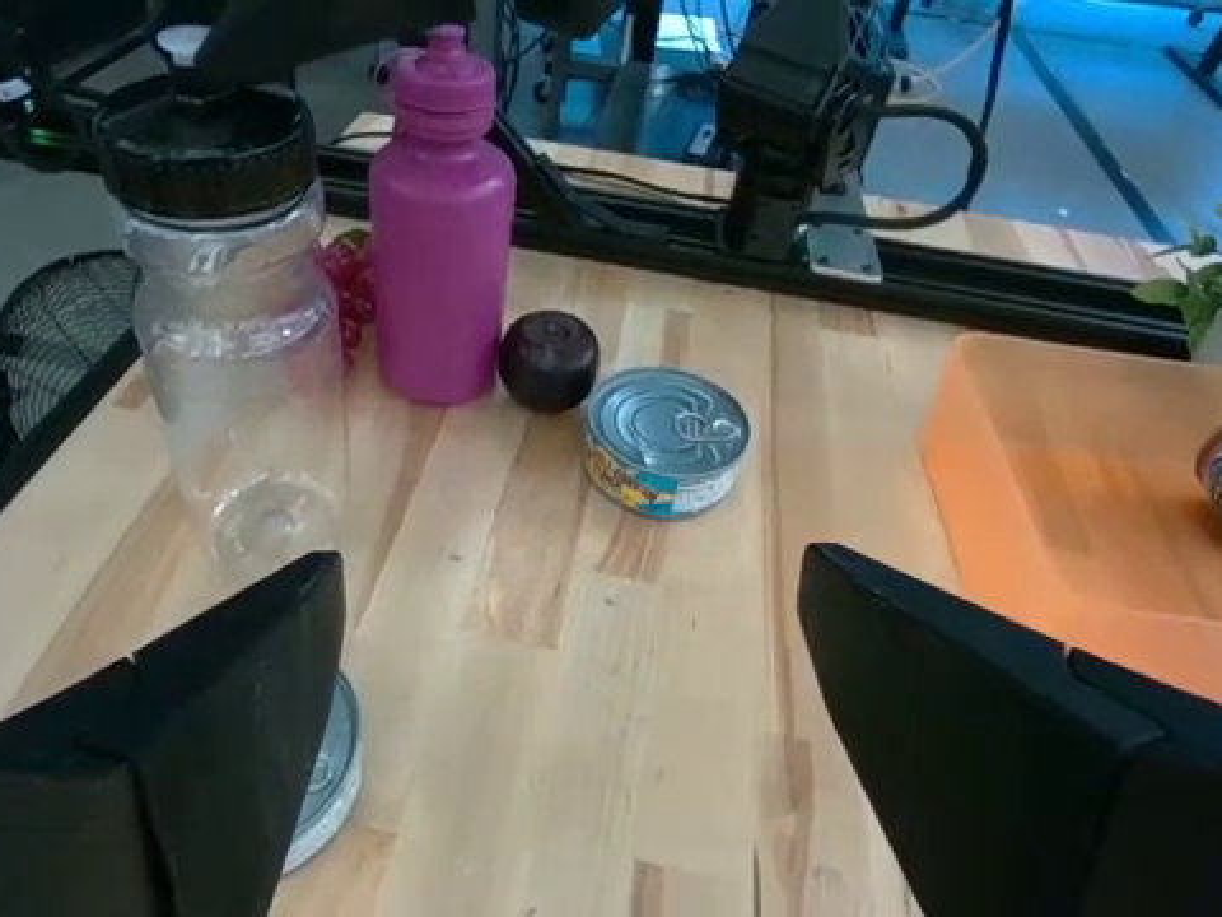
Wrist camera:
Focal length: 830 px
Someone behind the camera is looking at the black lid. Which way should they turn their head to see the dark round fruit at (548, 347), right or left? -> Right
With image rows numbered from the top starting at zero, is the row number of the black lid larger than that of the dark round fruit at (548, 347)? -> No
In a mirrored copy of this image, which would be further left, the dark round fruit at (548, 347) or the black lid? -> The dark round fruit
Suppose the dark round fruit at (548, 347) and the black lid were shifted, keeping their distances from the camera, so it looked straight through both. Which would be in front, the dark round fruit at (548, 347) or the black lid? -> The black lid
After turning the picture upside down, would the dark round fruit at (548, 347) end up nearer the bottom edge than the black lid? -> No
